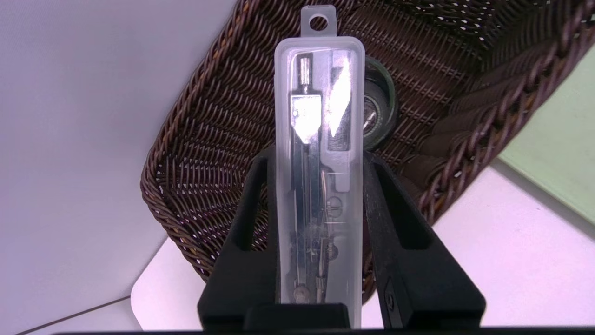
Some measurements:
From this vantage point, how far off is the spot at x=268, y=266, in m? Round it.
It's about 0.09 m away.
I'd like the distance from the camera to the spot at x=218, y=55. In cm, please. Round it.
Looks like 24 cm.
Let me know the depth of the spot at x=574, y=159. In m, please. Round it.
It's 0.22 m away.
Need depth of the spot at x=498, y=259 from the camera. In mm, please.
Approximately 235 mm.
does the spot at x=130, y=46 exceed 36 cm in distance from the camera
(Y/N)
N
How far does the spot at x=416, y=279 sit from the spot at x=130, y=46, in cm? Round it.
approx 23 cm
